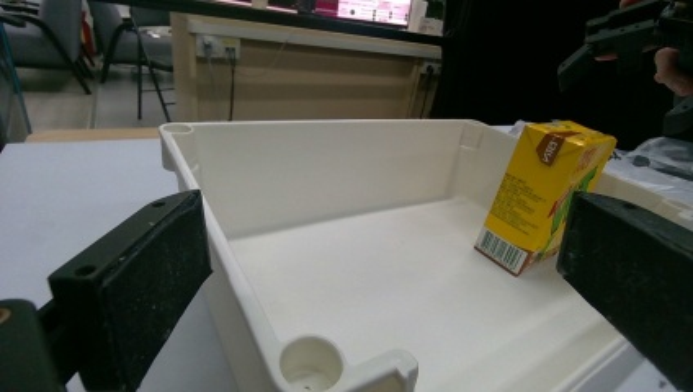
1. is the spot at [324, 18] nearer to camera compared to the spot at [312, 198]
no
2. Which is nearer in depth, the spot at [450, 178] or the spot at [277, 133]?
spot at [277, 133]
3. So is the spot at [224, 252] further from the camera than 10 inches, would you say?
no
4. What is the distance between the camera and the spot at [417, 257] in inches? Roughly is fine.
11
